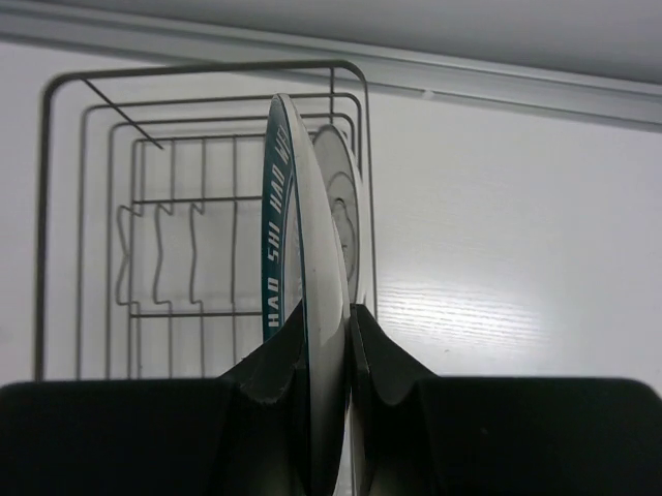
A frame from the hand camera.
Q1. How far is the teal-rimmed plate seen at (310, 257) away from the spot at (188, 40)? I need it in cm.
A1. 40.6 centimeters

Q2. Please determine how far apart the spot at (606, 329) and the spot at (28, 204) are. I need it in cm.
A2. 58.5 centimeters

Q3. Of the spot at (440, 306) and the teal-rimmed plate seen at (310, 257), which lies nearer to the camera?
A3. the teal-rimmed plate seen at (310, 257)

Q4. Please tell me the depth of the spot at (28, 204) as seen from the camera. I need it in cm.
A4. 41.1 centimeters

Q5. Guess how far the spot at (66, 146) is from the lens. I need it in cm.
A5. 41.5 centimeters

Q6. Let me know the depth of the spot at (454, 151). I need it in cm.
A6. 40.3 centimeters

Q7. How far from the camera would you say the spot at (606, 329) is? I need it in cm.
A7. 38.2 centimeters

